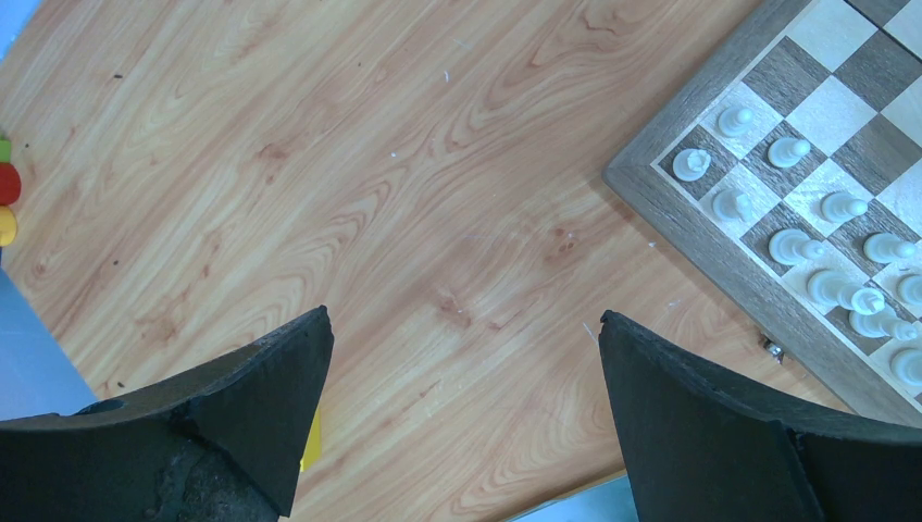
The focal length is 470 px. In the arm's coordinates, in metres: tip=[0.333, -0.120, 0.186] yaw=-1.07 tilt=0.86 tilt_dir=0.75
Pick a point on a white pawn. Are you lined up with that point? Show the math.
White pawn: pixel (834, 290)
Going straight down, the gripper lands at: (536, 274)
Error right in the image ≈ 0.161 m
Error up in the image ≈ 0.000 m
Image right, in the arm's axes = (cos(yaw), sin(yaw)) = (cos(-1.07), sin(-1.07)) = (0.480, -0.877)
Image up, in the arm's axes = (-sin(yaw), cos(yaw)) = (0.877, 0.480)
Move = error right · image right + error up · image up = 0.161 · (0.480, -0.877) + 0.000 · (0.877, 0.480) = (0.077, -0.141) m
Goal = tip + move = (0.333, -0.120) + (0.077, -0.141) = (0.410, -0.261) m
Length of the move = √(0.077² + (-0.141)²) = 0.161 m
Lined up (within 0.02 m)? 0.161 ≥ 0.02, so no
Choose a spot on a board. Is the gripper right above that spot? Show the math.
Board: pixel (818, 64)
Going straight down, the gripper lands at: (536, 274)
Error right in the image ≈ 0.148 m
Error up in the image ≈ 0.117 m
Image right, in the arm's axes = (cos(yaw), sin(yaw)) = (cos(-1.07), sin(-1.07)) = (0.480, -0.877)
Image up, in the arm's axes = (-sin(yaw), cos(yaw)) = (0.877, 0.480)
Move = error right · image right + error up · image up = 0.148 · (0.480, -0.877) + 0.117 · (0.877, 0.480) = (0.174, -0.074) m
Goal = tip + move = (0.333, -0.120) + (0.174, -0.074) = (0.507, -0.194) m
Length of the move = √(0.174² + (-0.074)²) = 0.189 m
Lined up (within 0.02 m)? 0.189 ≥ 0.02, so no
